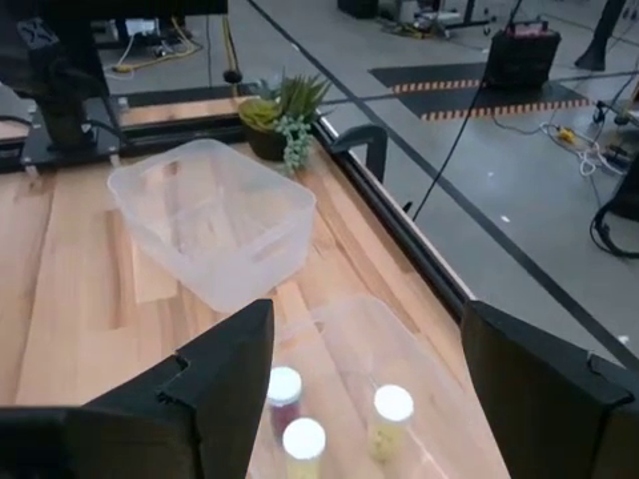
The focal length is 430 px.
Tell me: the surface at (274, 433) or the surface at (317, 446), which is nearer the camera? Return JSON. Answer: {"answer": "surface at (317, 446)"}
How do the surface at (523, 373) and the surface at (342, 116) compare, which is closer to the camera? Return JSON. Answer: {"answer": "surface at (523, 373)"}
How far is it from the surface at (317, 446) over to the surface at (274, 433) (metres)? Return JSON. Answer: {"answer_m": 0.08}
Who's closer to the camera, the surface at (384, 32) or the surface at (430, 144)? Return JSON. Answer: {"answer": "surface at (430, 144)"}
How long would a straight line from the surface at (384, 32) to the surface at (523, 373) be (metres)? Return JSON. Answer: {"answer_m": 4.83}
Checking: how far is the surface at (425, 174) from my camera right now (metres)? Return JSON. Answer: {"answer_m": 2.24}
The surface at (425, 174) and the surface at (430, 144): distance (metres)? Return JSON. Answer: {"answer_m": 0.37}
